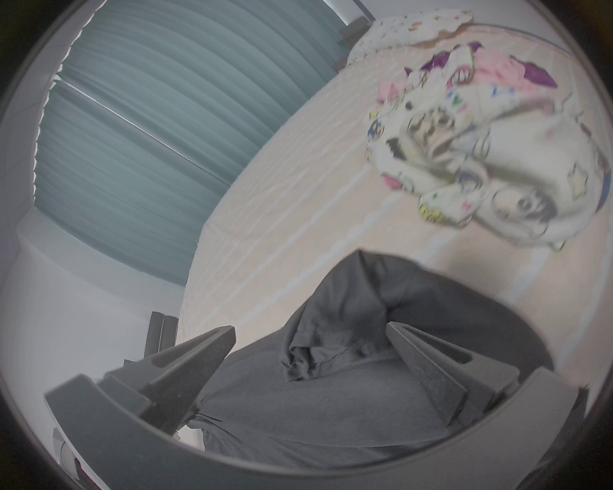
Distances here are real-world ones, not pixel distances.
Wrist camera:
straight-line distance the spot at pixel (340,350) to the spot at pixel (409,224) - 6in
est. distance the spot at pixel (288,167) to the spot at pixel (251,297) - 14in
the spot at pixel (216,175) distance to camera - 50in
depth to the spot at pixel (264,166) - 26in
